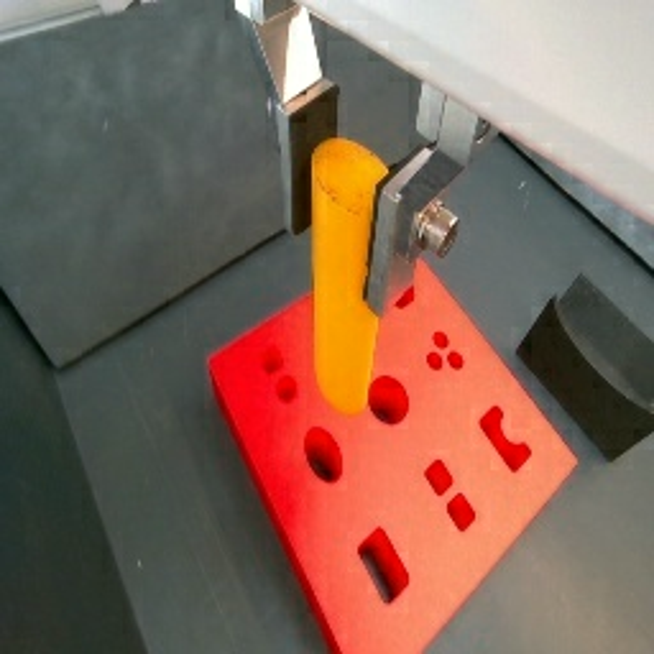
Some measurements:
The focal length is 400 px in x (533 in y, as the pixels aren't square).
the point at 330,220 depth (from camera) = 13 cm
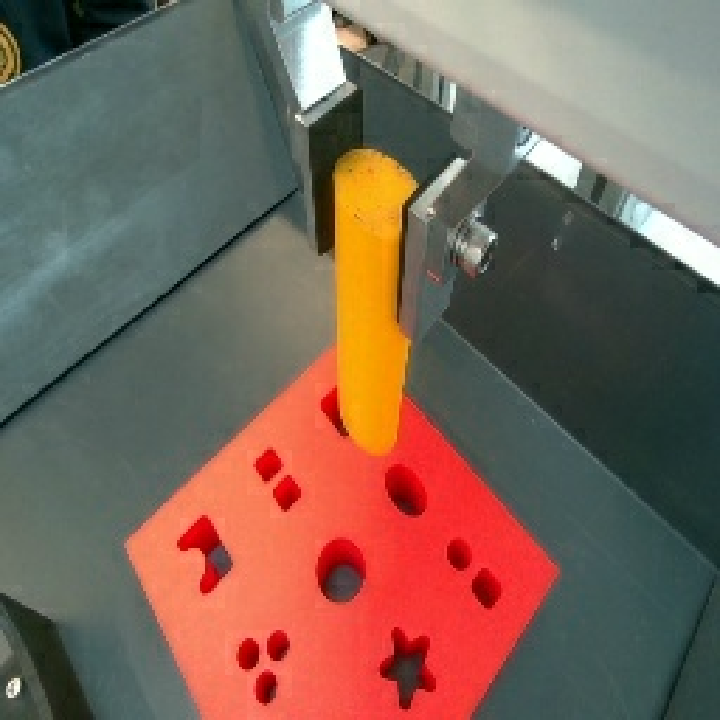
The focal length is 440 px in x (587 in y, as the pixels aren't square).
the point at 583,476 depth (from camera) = 40 cm
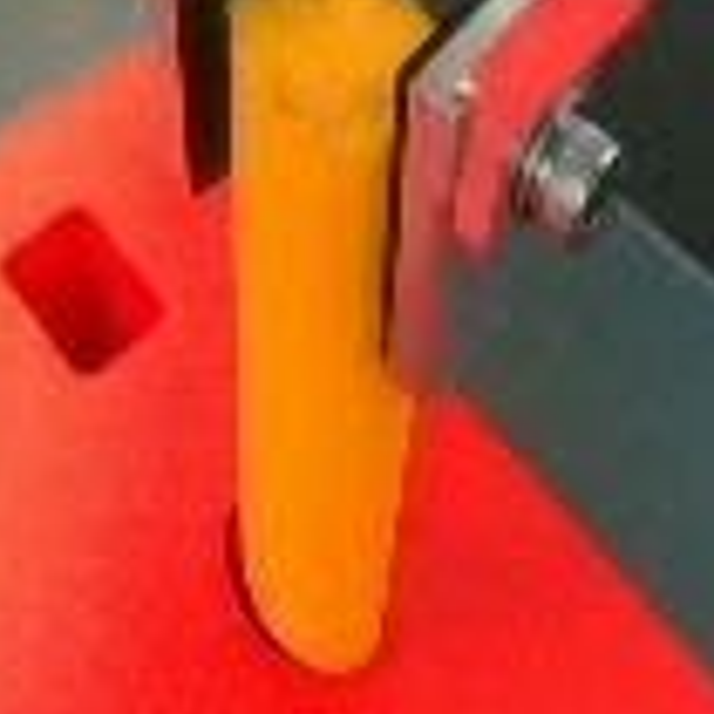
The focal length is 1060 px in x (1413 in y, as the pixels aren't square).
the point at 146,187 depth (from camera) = 25 cm
